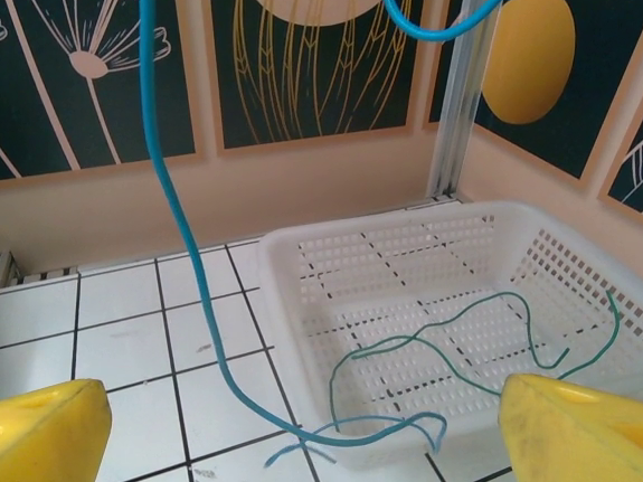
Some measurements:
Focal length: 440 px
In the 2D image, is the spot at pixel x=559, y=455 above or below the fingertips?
below
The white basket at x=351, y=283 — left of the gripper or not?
no
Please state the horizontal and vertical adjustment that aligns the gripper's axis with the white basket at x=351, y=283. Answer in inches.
right: 2.6 inches / down: 8.4 inches
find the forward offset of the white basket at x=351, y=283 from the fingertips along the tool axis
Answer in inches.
15.2 inches
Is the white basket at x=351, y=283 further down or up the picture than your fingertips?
up
